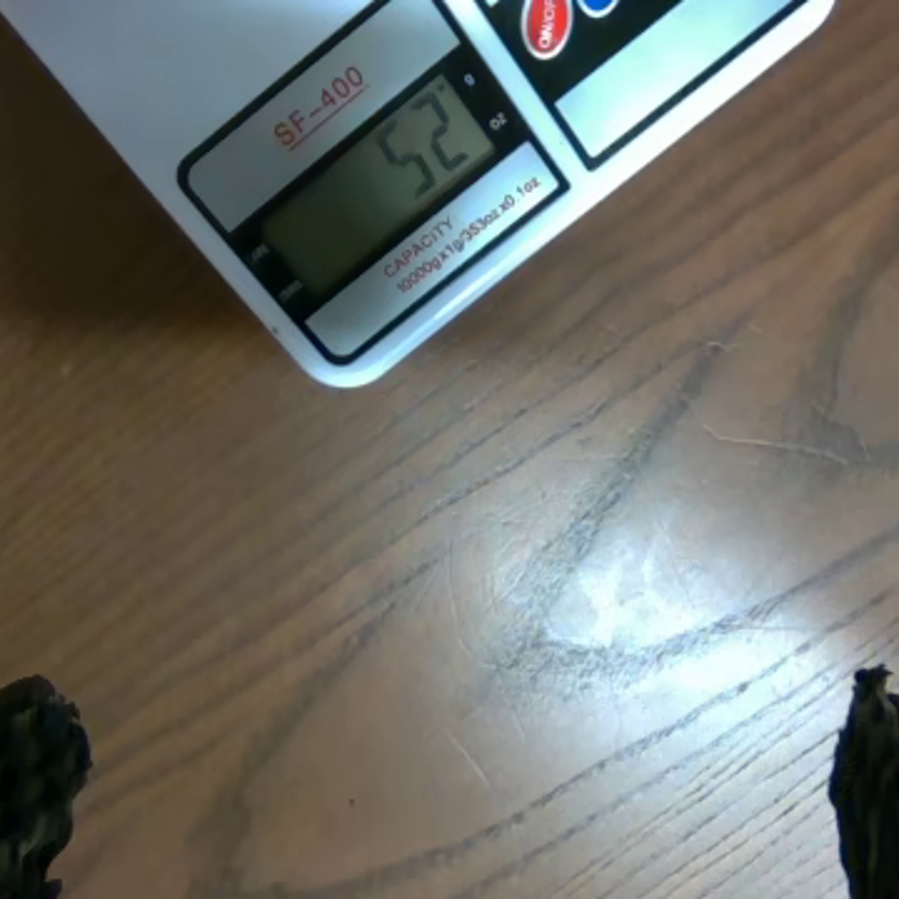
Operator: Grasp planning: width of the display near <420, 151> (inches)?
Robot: 0.8 in.
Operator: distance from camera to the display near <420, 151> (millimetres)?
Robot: 179 mm.
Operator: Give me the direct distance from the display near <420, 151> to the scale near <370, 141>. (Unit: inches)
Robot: 0.4 in.
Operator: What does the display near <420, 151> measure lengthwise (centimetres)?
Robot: 5.2 cm.
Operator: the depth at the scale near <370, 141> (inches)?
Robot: 6.9 in.
